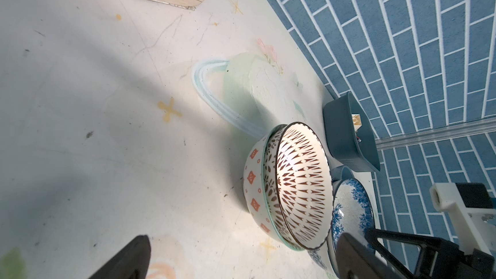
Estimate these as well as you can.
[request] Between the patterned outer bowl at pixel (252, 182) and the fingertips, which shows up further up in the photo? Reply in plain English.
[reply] In the photo, the patterned outer bowl at pixel (252, 182) appears further up.
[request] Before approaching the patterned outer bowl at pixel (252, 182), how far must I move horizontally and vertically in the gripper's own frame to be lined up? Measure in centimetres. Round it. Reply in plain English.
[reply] To center the patterned outer bowl at pixel (252, 182) on the tool axis, the gripper moves 1 cm to the right and 3 cm down.
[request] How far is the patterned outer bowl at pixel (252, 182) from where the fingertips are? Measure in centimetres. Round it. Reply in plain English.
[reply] The Euclidean distance from the gripper fingertips to the patterned outer bowl at pixel (252, 182) is 8 cm.
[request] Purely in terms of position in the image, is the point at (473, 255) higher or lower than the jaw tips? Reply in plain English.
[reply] The point at (473, 255) is lower in the image.
